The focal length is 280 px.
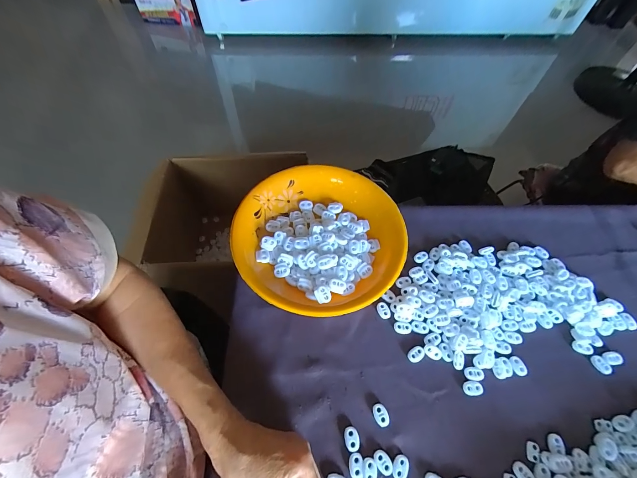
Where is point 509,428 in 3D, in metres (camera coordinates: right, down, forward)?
(0.217, 0.216, 0.323)

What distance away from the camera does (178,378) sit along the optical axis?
0.277m

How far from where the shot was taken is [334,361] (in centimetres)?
35.1

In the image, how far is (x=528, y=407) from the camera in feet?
1.094

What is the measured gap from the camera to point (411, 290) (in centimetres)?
39.6

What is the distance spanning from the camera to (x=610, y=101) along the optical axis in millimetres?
1657

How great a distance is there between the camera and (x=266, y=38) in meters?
2.010

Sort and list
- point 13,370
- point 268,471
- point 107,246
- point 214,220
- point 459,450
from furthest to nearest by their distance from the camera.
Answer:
point 214,220 → point 459,450 → point 107,246 → point 268,471 → point 13,370

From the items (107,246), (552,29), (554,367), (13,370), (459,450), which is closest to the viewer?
(13,370)

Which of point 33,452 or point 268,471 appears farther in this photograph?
point 268,471

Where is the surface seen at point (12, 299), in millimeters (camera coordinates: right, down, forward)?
(-196, 39, 182)

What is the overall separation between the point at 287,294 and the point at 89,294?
204 millimetres

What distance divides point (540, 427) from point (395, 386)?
0.550 feet

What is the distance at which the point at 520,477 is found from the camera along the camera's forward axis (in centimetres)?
29.9

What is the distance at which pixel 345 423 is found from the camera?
31.9cm

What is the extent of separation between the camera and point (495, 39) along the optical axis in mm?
2052

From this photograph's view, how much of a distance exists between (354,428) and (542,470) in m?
0.203

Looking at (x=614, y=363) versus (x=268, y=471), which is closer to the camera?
(x=268, y=471)

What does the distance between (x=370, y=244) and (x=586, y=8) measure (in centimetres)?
261.2

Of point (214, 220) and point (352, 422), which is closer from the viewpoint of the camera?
point (352, 422)

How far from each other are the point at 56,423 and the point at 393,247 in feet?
1.202

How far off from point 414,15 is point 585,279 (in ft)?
8.077

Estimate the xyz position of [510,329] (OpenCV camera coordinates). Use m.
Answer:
(0.256, 0.120, 0.378)
